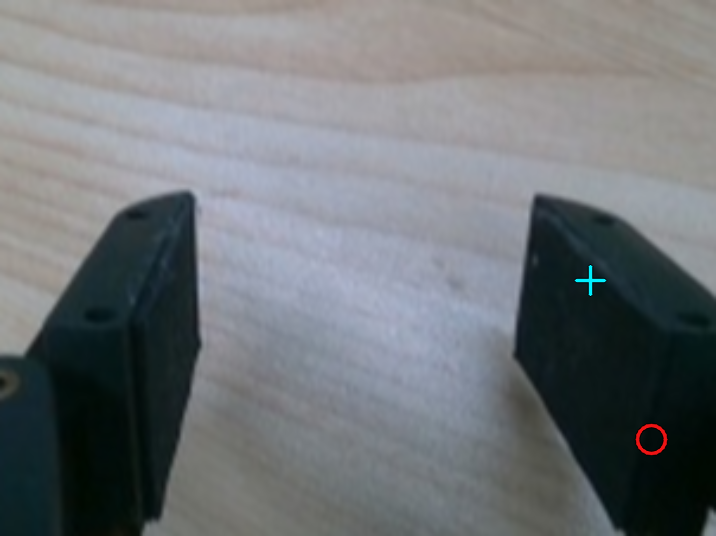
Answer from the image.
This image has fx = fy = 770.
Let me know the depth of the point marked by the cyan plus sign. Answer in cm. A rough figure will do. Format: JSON {"value_cm": 8}
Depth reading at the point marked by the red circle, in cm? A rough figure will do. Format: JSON {"value_cm": 8}
